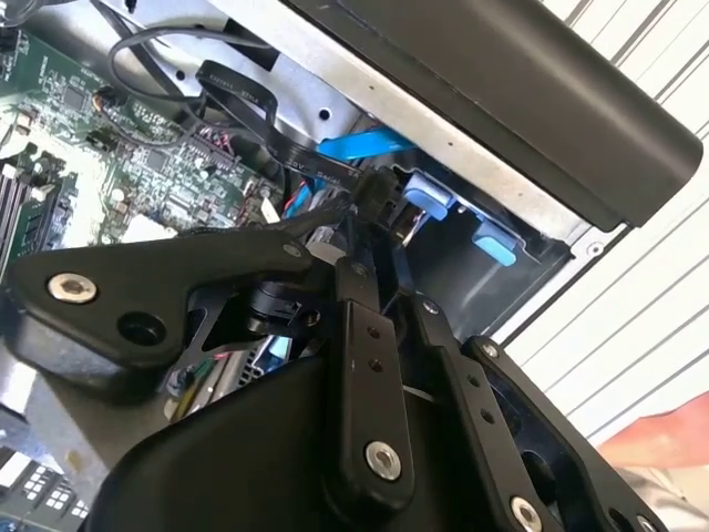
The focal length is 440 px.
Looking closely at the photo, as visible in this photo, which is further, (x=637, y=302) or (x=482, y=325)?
(x=637, y=302)

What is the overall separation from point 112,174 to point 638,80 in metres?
0.345

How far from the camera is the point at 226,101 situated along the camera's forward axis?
0.593ft

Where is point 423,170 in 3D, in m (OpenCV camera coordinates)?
(0.024, -0.032, 0.150)

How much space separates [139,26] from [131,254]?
149mm

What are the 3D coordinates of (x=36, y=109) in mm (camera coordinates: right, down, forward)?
(-205, -100, 280)

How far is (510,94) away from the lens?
122mm

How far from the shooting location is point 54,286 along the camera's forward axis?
2.66 inches

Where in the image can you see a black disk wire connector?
(377, 197)

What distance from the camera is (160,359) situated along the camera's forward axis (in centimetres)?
6.7

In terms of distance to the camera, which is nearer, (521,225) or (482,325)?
(521,225)

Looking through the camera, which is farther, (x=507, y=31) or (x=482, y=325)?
(x=482, y=325)

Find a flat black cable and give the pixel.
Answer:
(249, 95)

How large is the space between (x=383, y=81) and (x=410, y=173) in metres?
0.037

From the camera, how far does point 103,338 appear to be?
6.4cm

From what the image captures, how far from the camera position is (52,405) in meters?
0.064

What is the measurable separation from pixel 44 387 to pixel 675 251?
37.9 centimetres

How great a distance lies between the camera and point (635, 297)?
33.8 cm

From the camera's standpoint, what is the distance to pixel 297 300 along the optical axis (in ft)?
0.355
